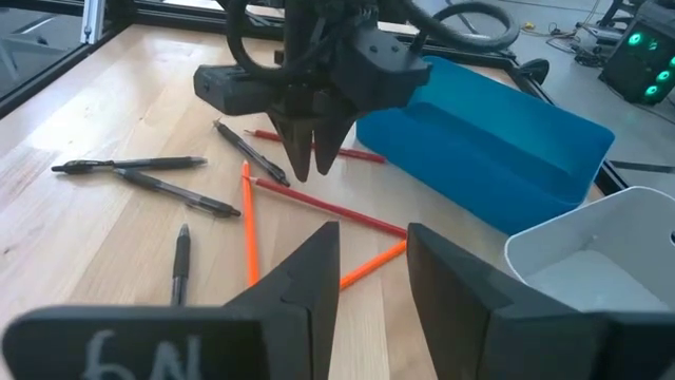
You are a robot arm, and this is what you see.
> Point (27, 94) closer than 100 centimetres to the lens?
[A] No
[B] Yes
B
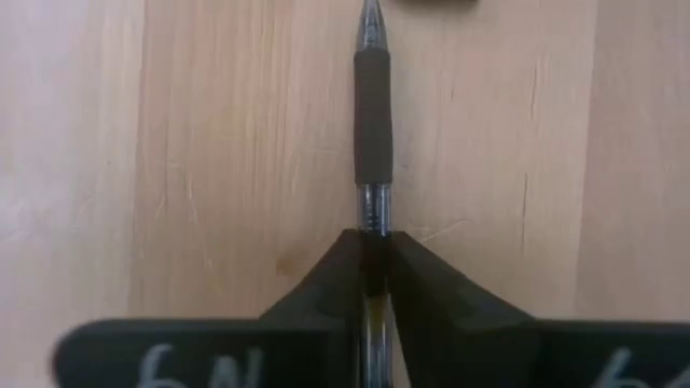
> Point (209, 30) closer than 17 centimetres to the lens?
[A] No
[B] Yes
B
